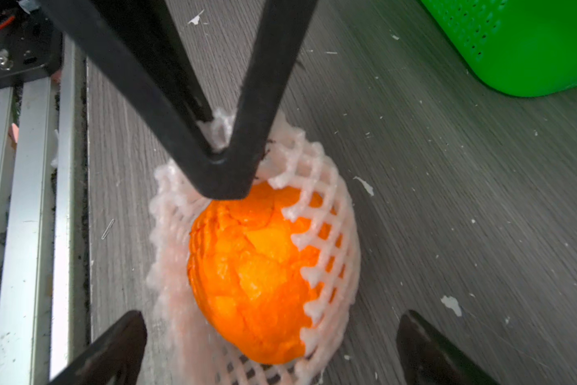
[request] From where the fingers are now, what move reaches the orange? Give all three directions.
[reply] Left 0.4 inches, up 0.4 inches, forward 0.2 inches
[request] what's the in-plane offset to the green basket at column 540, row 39 from the tool tip's line
[reply] Right 5.9 inches, up 3.1 inches
[request] Give the along-axis distance from the fingertip plane to the green basket.
[reply] Approx. 4.3 inches
